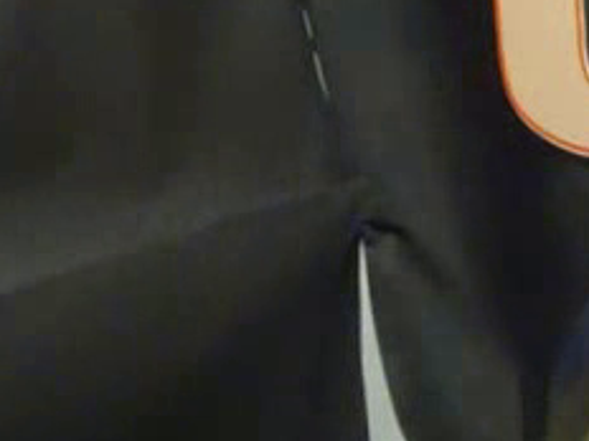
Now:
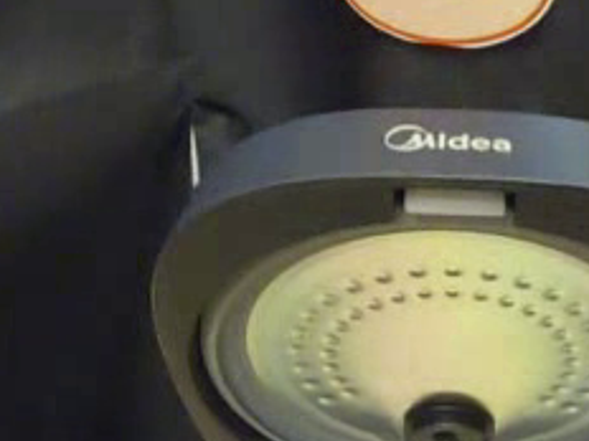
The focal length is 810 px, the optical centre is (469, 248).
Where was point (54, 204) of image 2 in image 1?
[244, 318]
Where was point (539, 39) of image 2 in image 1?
out of view
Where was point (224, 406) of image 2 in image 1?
out of view
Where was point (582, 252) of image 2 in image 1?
out of view
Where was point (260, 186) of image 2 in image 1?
out of view
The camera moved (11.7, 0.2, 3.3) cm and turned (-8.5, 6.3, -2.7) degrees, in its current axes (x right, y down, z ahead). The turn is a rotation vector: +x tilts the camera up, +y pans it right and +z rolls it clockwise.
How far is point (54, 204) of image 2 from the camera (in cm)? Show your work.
Same point in image 1: (244, 318)
Lens distortion: too large to triangulate
Depth ≈ 84.1 cm
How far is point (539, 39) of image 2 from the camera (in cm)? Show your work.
Same point in image 1: out of view, so can't triangulate
Depth ≈ 76.8 cm
